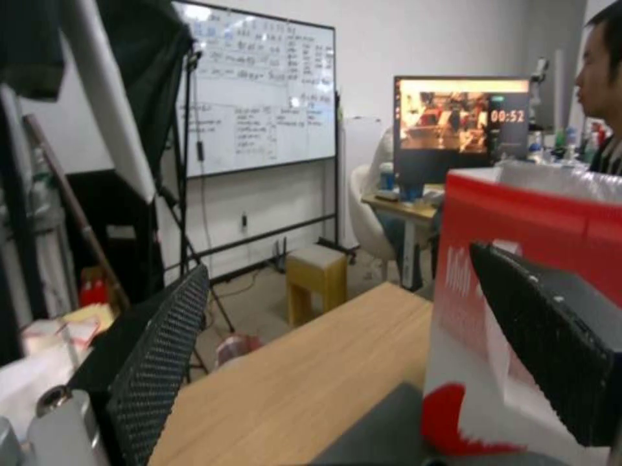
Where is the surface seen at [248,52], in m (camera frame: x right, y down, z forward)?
(-0.481, -1.078, 2.418)

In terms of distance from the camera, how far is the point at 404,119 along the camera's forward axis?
1.455 meters

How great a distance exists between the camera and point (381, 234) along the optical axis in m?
2.100

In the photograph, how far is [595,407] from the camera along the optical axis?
7.0 centimetres

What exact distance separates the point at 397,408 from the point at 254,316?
1968mm

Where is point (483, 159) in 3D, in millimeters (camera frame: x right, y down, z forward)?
(799, -276, 1459)

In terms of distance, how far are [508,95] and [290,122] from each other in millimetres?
1745

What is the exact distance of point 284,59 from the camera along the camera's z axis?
2631 mm

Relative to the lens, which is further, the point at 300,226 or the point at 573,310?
the point at 300,226

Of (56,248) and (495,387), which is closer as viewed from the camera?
(495,387)

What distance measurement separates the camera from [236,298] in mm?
2625

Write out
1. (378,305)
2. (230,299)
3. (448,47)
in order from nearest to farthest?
(378,305), (230,299), (448,47)

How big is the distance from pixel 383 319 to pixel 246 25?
2235 millimetres

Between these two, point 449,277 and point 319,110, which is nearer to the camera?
point 449,277

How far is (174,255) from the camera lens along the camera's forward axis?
250.7 cm

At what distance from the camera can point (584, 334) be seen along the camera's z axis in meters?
0.073

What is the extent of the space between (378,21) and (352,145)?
108.4 centimetres

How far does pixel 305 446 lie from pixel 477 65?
17.675ft

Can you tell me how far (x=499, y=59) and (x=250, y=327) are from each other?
17.098 ft

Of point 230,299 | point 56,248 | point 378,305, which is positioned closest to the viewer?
point 378,305

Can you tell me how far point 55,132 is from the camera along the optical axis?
2.036 metres

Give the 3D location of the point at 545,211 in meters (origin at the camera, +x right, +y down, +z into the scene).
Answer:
(0.211, -0.018, 0.281)

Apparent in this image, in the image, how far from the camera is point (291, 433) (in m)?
0.474
